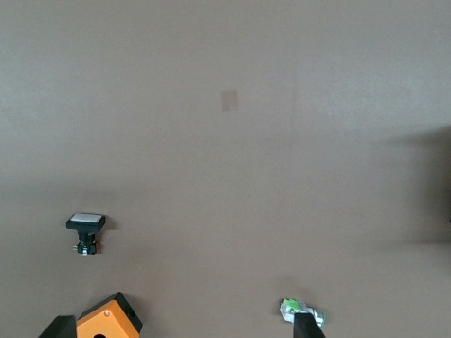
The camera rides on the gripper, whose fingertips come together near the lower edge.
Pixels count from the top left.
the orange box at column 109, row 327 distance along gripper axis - 346mm
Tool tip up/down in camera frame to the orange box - down
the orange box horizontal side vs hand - left
